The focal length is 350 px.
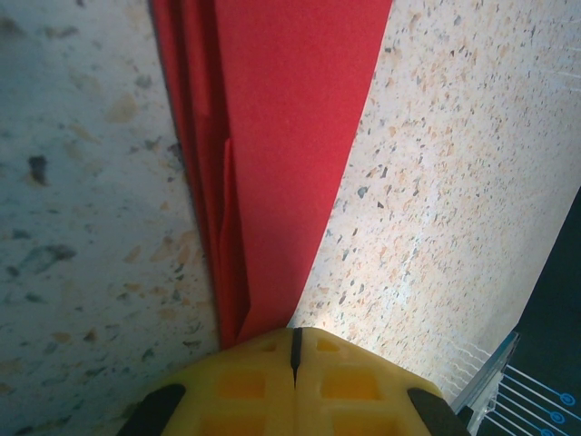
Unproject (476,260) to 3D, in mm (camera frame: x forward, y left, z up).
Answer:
(205, -109, -25)

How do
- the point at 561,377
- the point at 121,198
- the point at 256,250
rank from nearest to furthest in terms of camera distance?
the point at 121,198, the point at 256,250, the point at 561,377

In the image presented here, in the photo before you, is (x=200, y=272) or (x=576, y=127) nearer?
(x=200, y=272)

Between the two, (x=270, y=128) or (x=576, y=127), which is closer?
(x=270, y=128)

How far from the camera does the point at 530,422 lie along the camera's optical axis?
566 mm

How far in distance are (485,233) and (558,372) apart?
505 millimetres

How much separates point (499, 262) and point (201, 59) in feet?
0.88

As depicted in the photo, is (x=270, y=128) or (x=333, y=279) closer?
(x=270, y=128)

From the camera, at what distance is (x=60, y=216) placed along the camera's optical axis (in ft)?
0.15

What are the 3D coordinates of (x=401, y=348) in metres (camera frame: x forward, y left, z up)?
(0.166, -0.053, -0.062)

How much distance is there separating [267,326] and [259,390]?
1.7 cm

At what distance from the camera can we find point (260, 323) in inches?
3.24

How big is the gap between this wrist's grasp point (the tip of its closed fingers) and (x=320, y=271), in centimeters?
2.1

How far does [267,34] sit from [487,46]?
0.309 feet

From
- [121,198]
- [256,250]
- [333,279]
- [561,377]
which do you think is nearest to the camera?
[121,198]

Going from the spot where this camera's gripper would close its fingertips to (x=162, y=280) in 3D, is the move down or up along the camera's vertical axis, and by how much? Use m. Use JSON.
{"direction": "up", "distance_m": 0.023}

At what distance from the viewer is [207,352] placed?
0.245ft

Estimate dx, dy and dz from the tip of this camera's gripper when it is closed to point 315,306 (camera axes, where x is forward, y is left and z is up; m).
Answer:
(0.005, -0.006, 0.010)

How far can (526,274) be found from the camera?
1.242ft

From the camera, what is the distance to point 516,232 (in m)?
0.26

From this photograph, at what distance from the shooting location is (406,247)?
0.13 metres

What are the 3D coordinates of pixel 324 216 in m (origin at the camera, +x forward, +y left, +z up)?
(0.084, -0.008, 0.000)

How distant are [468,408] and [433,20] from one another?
465 mm

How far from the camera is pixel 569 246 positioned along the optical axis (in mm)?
510

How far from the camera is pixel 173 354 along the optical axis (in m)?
0.07

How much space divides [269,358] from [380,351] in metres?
0.09

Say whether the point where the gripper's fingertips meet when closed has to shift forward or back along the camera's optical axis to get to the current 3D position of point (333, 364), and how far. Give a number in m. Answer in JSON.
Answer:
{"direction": "back", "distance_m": 0.023}
